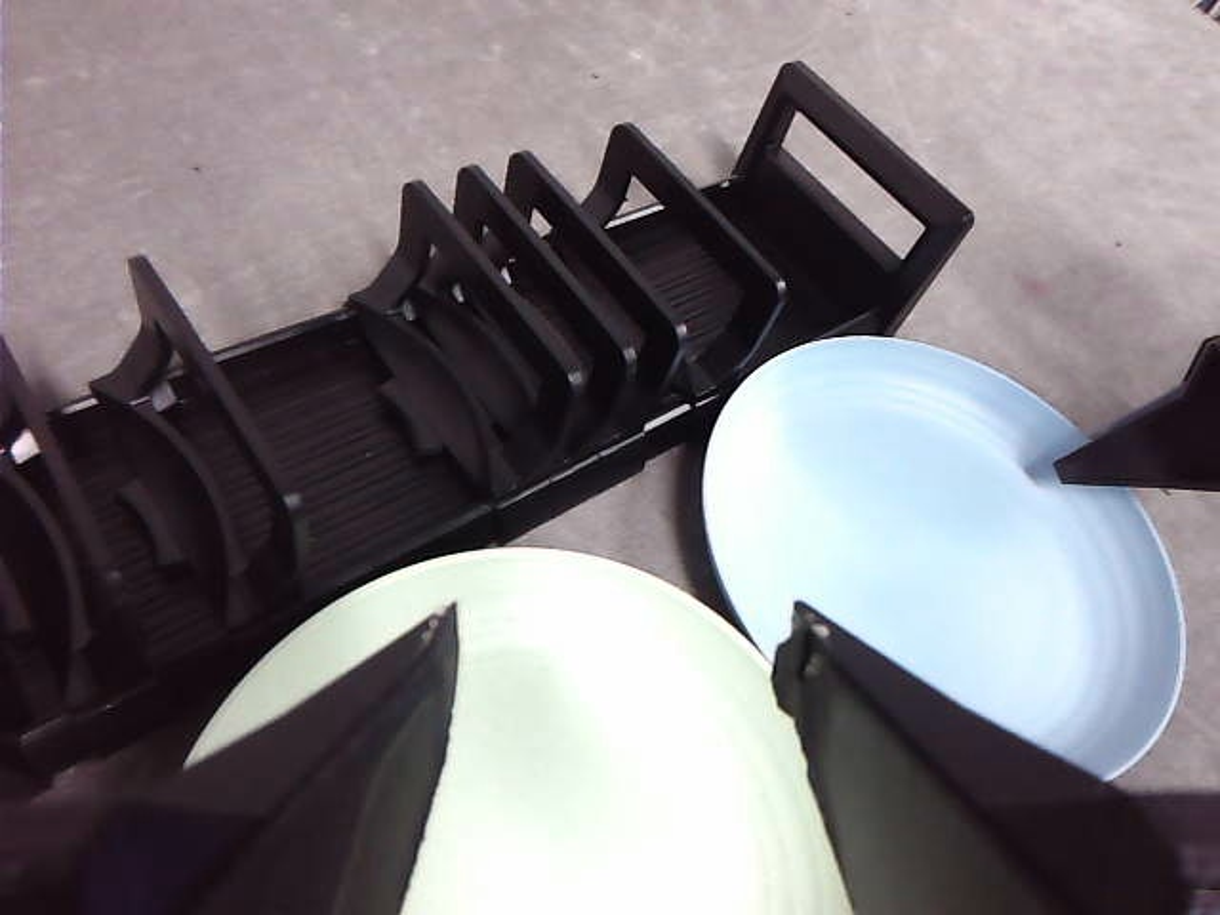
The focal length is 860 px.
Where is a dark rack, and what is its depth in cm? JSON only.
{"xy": [485, 304], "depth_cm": 30.8}
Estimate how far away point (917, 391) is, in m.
0.408
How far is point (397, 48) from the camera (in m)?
0.491
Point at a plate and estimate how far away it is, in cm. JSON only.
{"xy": [883, 487], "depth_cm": 38.3}
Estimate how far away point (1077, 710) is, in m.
0.333
